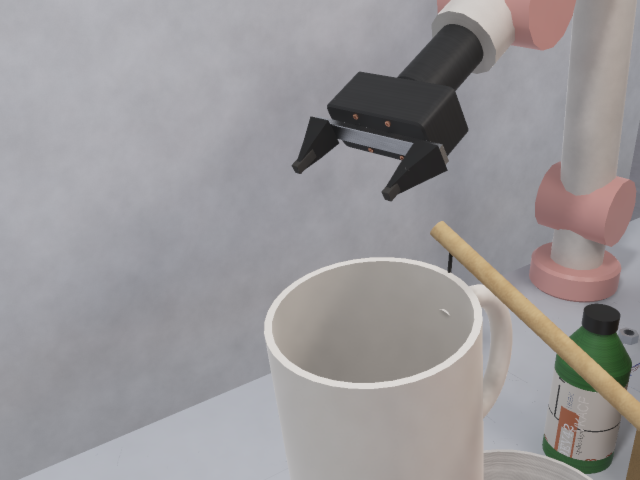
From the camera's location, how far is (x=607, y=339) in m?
0.69

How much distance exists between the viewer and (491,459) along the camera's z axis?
2.186ft

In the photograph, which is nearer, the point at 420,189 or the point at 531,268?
the point at 531,268

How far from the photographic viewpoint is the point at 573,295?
100.0 cm

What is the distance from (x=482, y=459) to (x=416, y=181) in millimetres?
294

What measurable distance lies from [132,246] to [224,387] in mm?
260

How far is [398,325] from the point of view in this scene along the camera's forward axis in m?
0.36

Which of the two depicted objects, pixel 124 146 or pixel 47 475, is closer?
pixel 47 475

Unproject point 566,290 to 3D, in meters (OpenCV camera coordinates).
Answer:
(0.302, 0.062, 1.000)

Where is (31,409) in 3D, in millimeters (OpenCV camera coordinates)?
(-319, 187, 903)

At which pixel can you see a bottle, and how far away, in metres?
(578, 405), 0.702 metres

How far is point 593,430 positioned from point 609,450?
3.4 centimetres

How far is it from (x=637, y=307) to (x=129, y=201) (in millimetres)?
616

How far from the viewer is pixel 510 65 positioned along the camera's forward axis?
3.938 feet

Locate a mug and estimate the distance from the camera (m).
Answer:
[384,343], 0.371 m

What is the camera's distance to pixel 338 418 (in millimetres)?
291

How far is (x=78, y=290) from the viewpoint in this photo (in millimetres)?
887

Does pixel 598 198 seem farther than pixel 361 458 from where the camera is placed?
Yes

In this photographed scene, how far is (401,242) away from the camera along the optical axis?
118.8 cm
